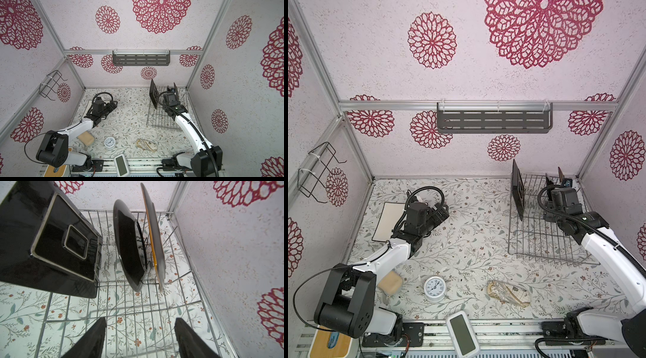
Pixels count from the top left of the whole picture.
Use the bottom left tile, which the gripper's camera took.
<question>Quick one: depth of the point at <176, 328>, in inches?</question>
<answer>approximately 4 inches</answer>
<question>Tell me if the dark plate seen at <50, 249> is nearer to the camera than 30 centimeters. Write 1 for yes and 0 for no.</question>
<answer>1</answer>
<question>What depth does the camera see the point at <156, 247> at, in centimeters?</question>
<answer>approximately 15 centimeters</answer>
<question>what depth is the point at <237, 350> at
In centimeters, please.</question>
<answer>approximately 35 centimeters</answer>
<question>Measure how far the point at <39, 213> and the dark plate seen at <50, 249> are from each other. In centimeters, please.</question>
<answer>approximately 6 centimeters</answer>
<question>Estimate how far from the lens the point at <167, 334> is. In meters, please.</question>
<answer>approximately 0.30 meters</answer>
